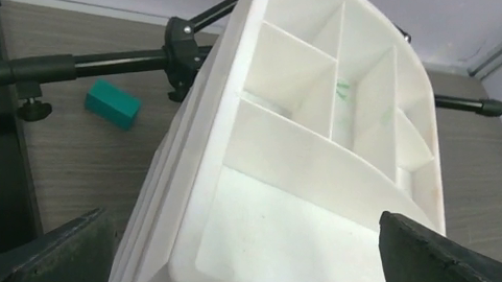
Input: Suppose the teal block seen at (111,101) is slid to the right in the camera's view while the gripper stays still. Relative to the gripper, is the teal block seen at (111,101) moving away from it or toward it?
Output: Toward it
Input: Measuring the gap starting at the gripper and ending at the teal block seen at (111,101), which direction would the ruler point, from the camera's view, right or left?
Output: Left
